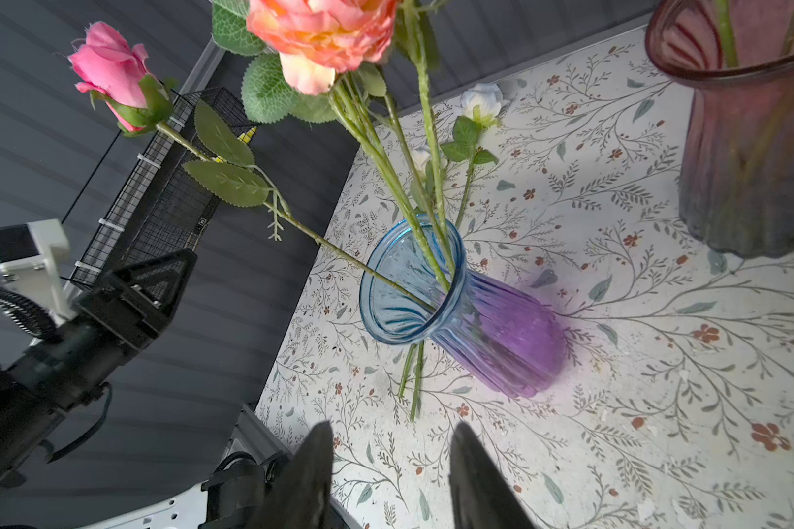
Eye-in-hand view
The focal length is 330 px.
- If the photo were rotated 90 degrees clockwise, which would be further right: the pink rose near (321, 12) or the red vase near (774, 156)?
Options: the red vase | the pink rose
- the pink rose
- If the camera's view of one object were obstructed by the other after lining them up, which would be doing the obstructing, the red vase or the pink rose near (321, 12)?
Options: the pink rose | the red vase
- the pink rose
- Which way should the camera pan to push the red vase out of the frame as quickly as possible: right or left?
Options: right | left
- left
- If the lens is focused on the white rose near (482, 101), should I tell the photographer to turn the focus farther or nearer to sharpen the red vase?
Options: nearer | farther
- nearer
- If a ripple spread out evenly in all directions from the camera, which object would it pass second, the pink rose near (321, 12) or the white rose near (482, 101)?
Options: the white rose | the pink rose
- the white rose
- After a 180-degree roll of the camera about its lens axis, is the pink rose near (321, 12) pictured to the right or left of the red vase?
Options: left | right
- right
